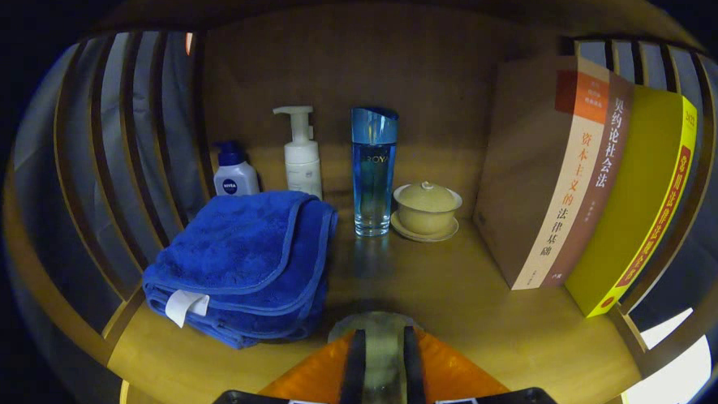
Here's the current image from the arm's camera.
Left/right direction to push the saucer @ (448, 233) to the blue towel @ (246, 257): left.
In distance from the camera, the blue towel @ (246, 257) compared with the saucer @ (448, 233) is closer.
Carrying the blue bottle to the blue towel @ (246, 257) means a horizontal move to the left in the frame.
